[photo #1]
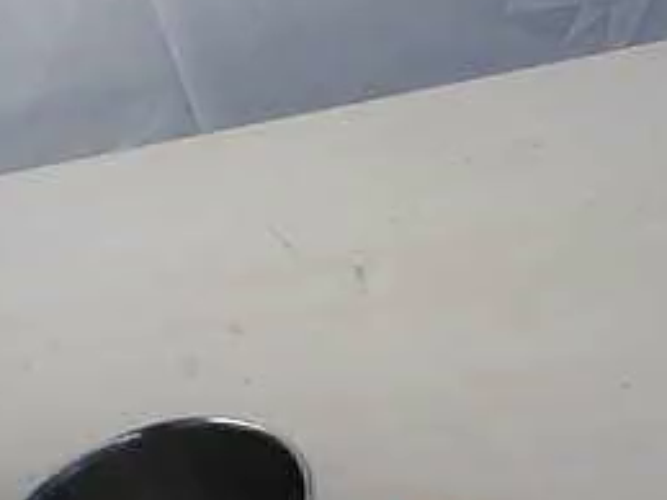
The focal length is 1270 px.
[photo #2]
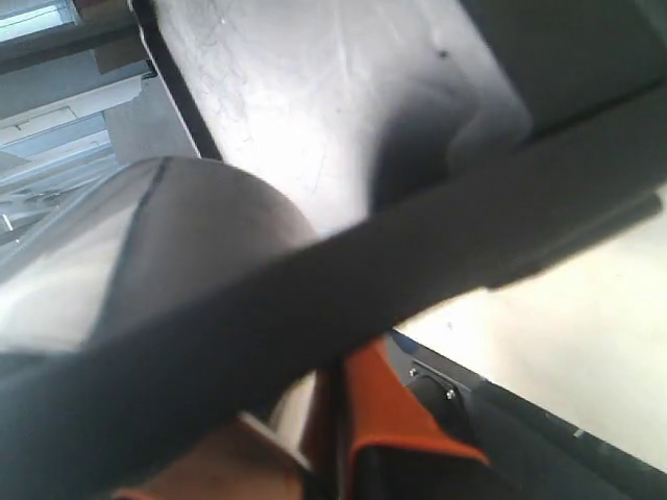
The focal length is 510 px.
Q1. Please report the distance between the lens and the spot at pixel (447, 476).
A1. Looks like 64 mm.

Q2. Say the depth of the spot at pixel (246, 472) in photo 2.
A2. Roughly 64 mm.

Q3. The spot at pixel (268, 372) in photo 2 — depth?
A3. The camera is 78 mm from the spot at pixel (268, 372) in photo 2.

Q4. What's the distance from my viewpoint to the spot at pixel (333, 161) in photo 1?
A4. I'd say 651 mm.

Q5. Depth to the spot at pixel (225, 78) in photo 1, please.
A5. It's roughly 759 mm from the lens.

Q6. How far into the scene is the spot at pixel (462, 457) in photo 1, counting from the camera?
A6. 431 mm.

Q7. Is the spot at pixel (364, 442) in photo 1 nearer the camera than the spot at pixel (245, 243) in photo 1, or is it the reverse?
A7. Going with the spot at pixel (364, 442) in photo 1.

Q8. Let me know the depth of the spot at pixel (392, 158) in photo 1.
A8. The depth is 636 mm.

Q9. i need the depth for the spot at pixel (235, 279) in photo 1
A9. I'd estimate 578 mm.

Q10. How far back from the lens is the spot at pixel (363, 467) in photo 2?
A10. Estimated at 66 mm.

